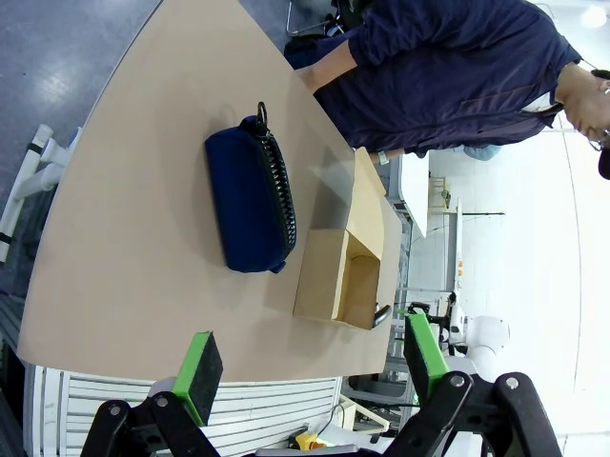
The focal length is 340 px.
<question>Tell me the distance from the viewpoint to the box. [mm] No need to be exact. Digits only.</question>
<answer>665</answer>
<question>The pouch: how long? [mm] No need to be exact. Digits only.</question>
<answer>205</answer>
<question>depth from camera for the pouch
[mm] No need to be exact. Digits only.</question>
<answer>461</answer>
